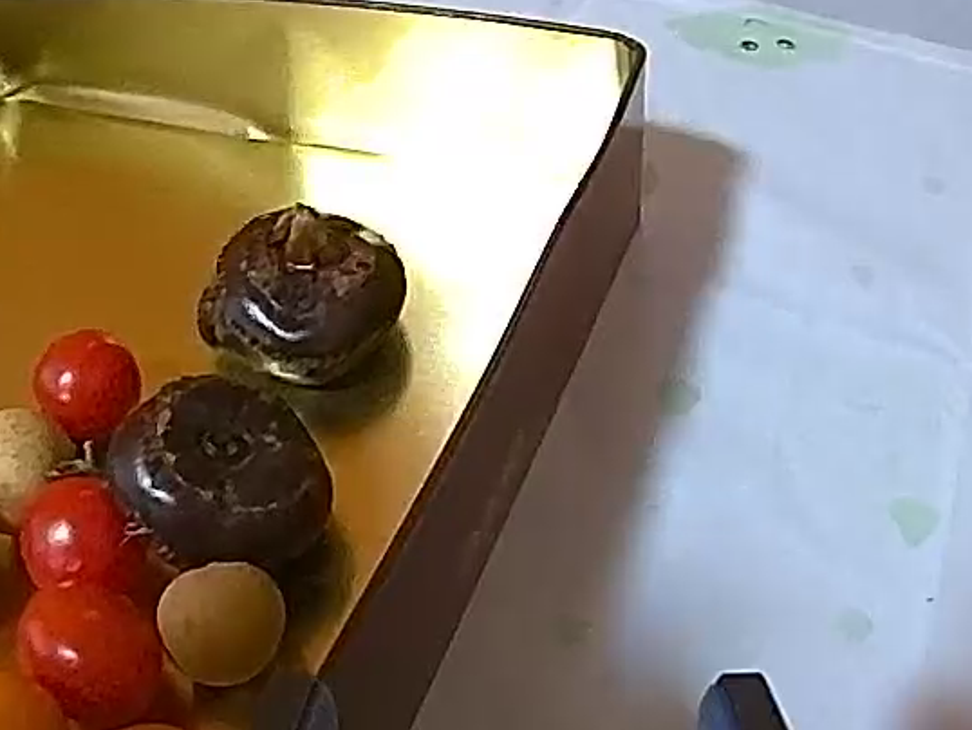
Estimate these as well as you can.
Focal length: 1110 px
In which direction, left or right, would the tan round fruit located at (223,615) need to slide to be horizontally centred in this wrist-camera image?
Answer: right
Is the width of the tan round fruit located at (223,615) smaller than 0.01 meters? Return a boolean.
Answer: false
